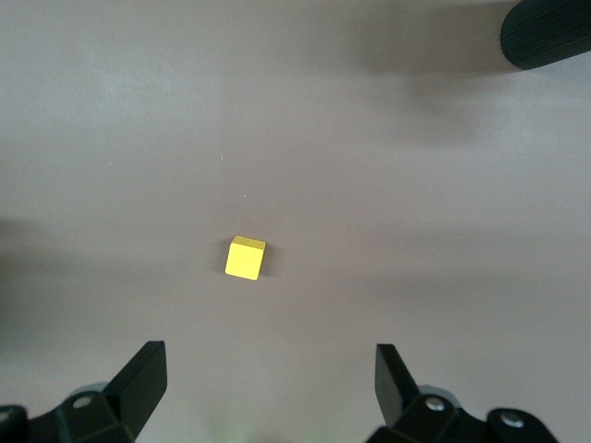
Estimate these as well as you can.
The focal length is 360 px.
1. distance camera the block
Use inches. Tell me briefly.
I'd estimate 21.0 inches.
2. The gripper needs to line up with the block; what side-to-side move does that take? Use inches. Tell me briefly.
Approximately 2.5 inches left.
